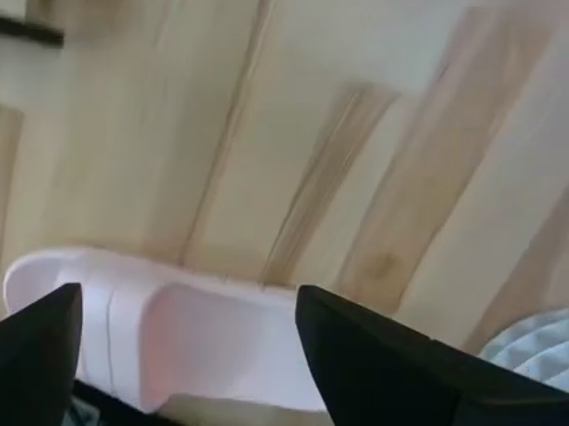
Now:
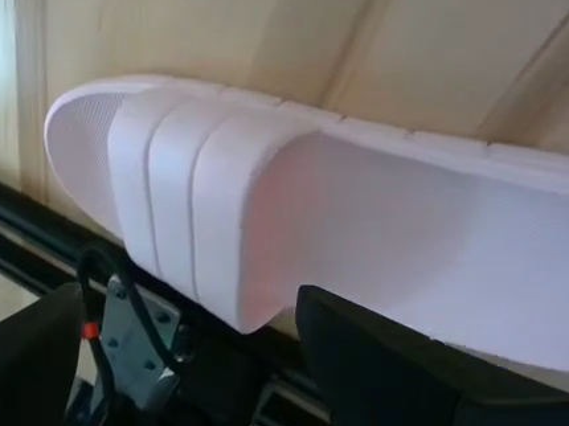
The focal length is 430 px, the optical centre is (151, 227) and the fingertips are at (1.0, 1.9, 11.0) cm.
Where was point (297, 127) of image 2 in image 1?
[164, 279]
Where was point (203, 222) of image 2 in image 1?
[115, 343]
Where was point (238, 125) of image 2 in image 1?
[131, 279]
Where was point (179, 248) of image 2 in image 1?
[100, 358]
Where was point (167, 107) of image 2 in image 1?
[91, 269]
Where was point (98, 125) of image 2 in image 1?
[47, 280]
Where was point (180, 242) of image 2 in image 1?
[102, 355]
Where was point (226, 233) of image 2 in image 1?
[130, 346]
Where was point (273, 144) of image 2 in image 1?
[152, 290]
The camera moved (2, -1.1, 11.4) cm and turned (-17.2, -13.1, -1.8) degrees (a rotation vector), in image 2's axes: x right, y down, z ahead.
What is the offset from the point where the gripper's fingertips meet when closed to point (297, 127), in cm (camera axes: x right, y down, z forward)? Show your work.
Same point in image 1: (164, 279)
Lens distortion: small
Without the rotation = (164, 279) rotated by (17.2, 13.1, 1.8) degrees = (267, 150)
Parallax in x = 267 - 297 = -30 px
Pixels from centre = 267 - 151 = 116 px
Depth = (focal length × move right - pixels from centre × move ahead) / parallax = (430 × 2 - 116 × 11.4) / (-30) = (860 - 1322.4) / (-30) = -462.4 / (-30) = 15.4 cm
Right of the camera = (x - centre x) × depth / focal length = (297 - 151) × 15.4 / 430 = 5.2 cm
Down from the camera = (y - centre y) × depth / focal length = (127 - 227) × 15.4 / 430 = -3.6 cm
Offset = (right, down, depth) - fingertips = (5.2, -3.6, 15.4) - (1.0, 1.9, 11.0) = (4.2, -5.5, 4.4) cm
If I closed now, would that point be between the fingertips? no
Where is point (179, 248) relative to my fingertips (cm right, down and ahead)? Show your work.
Same point in image 1: (100, 358)
Lens distortion: small
Without the rotation = (100, 358) rotated by (17.2, 13.1, 1.8) degrees = (198, 224)
Parallax in y = 224 - 248 = -24 px
Pixels from centre = 224 - 227 = -3 px
Depth = (focal length × move down - pixels from centre × move ahead) / parallax = (430 × (-1.1) - (-3) × 11.4) / (-24) = (-473 - (-34.2)) / (-24) = -438.8 / (-24) = 18.3 cm
Right of the camera = (x - centre x) × depth / focal length = (179 - 151) × 18.3 / 430 = 1.2 cm
Down from the camera = (y - centre y) × depth / focal length = (248 - 227) × 18.3 / 430 = 0.9 cm
Offset = (right, down, depth) - fingertips = (1.2, 0.9, 18.3) - (1.0, 1.9, 11.0) = (0.2, -1.0, 7.3) cm
If I closed now, would that point be between the fingertips? no
